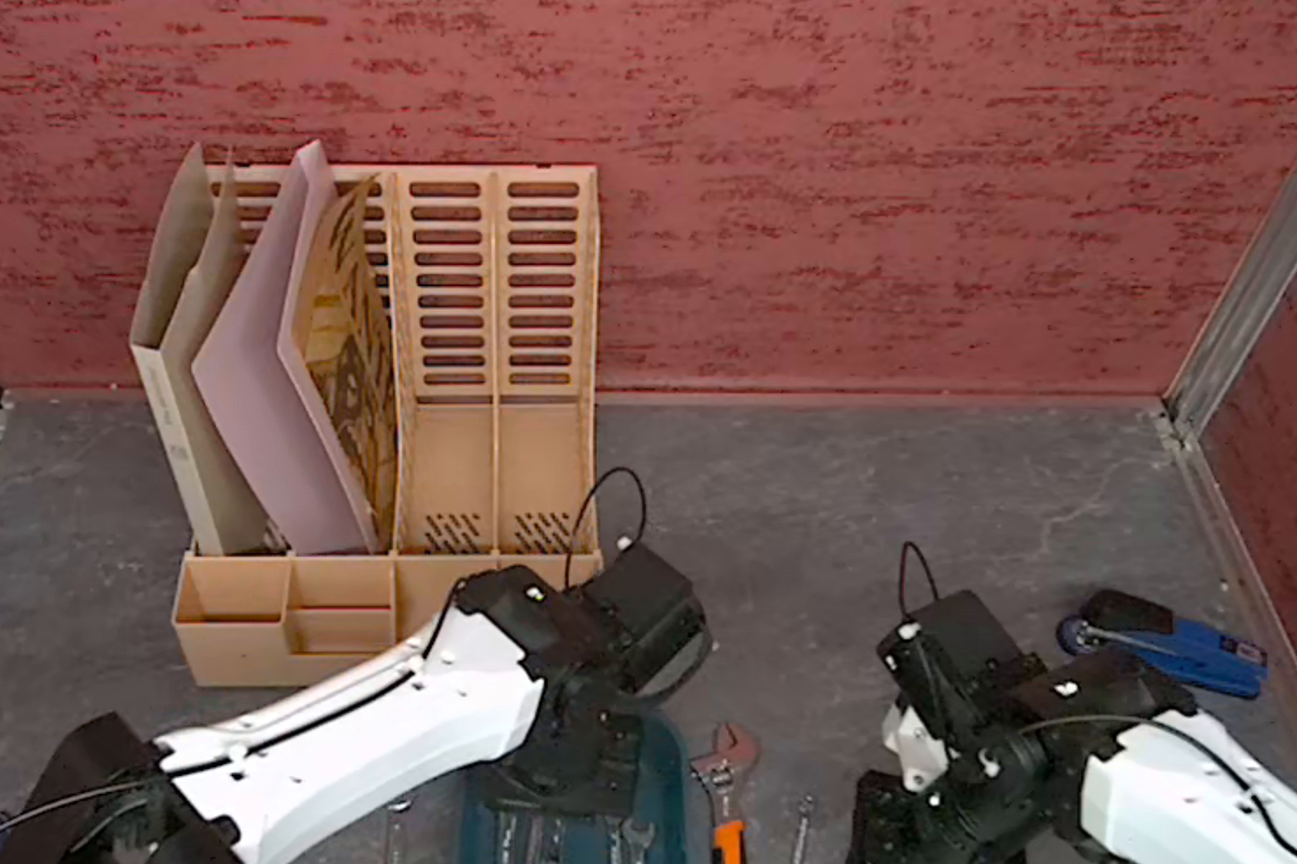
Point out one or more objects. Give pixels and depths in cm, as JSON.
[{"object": "beige cardboard folder", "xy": [202, 250], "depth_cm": 89.8}, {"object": "pink paper folder", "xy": [283, 490], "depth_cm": 97.1}, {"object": "yellow patterned book", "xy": [357, 267], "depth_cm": 104.3}]
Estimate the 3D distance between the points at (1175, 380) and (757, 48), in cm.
58.5
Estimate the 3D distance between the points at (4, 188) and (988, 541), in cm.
91.3
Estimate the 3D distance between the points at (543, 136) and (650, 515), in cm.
34.0
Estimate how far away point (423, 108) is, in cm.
101.7
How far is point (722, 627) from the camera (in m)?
1.076
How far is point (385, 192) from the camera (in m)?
1.025
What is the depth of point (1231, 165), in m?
1.069
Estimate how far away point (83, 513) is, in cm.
114.8
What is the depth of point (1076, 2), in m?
0.955
